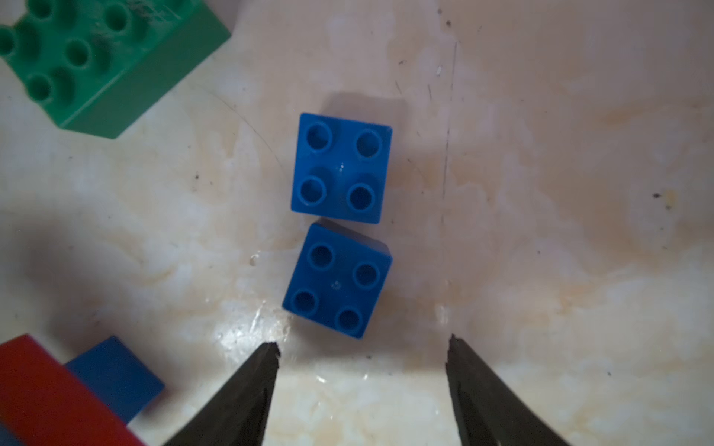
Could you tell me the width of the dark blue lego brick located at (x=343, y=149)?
32 millimeters
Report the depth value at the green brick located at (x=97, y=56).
81 millimeters
